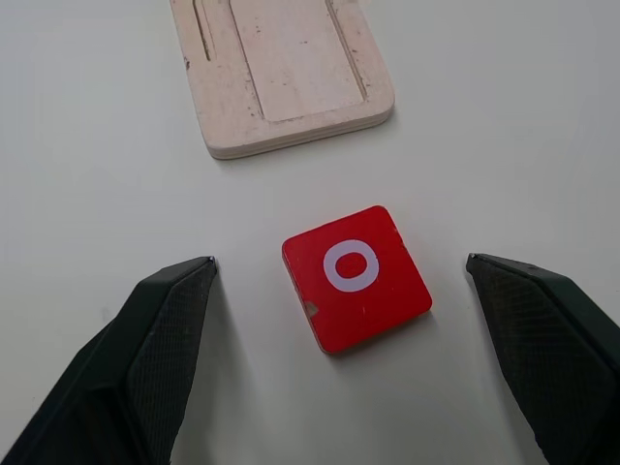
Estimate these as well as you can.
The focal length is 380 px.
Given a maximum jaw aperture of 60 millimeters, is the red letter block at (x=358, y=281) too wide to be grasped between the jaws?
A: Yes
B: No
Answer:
B
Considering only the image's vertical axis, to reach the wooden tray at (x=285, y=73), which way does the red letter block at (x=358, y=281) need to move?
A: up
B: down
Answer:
A
